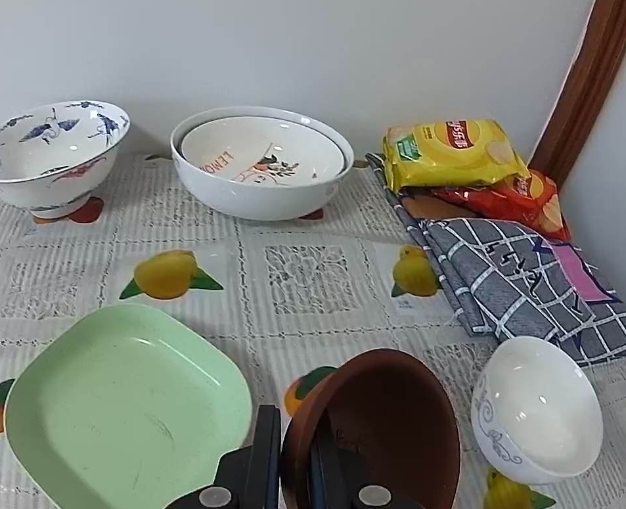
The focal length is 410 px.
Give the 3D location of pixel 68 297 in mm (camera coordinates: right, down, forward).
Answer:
(-209, 30, 300)

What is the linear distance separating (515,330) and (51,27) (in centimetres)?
59.6

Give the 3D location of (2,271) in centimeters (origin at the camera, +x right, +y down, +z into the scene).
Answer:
(-29.4, 0.4, 30.3)

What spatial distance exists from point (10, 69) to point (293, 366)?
1.610ft

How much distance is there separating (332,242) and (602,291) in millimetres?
356

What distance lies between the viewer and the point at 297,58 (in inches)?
18.92

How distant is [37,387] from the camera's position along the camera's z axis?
21.1 cm

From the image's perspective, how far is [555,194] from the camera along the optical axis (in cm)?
49.0

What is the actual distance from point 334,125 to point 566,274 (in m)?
0.365

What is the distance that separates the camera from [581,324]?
0.374 metres

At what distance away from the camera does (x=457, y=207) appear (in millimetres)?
533

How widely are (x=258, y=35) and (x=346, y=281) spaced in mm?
321

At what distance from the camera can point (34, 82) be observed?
0.386 meters

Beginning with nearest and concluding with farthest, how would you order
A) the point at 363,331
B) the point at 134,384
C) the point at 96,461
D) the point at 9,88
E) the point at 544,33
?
the point at 96,461 < the point at 134,384 < the point at 363,331 < the point at 9,88 < the point at 544,33

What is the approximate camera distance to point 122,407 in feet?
0.763

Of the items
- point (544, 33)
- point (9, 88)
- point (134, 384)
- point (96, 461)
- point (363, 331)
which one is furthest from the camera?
point (544, 33)

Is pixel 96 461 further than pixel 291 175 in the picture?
No

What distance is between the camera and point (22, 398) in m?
0.197

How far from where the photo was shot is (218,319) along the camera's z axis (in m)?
0.320

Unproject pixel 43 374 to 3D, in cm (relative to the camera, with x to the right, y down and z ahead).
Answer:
(-17.9, 7.4, 21.6)

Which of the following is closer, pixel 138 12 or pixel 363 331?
pixel 363 331

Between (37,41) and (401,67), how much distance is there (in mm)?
475

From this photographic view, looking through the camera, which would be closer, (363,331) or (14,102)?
(363,331)
